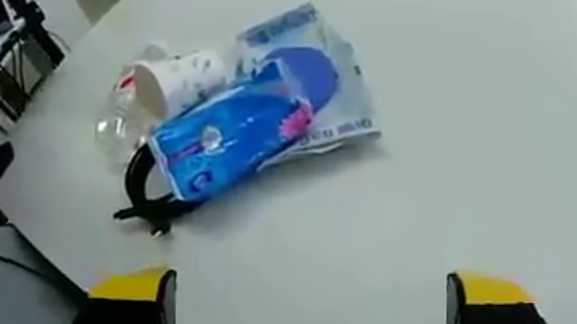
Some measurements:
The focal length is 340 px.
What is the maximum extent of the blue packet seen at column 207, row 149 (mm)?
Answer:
131mm
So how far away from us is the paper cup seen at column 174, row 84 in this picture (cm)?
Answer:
30.3cm
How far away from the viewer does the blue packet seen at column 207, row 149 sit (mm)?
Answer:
267mm
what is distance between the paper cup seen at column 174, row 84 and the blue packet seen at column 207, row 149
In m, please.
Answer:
0.081m
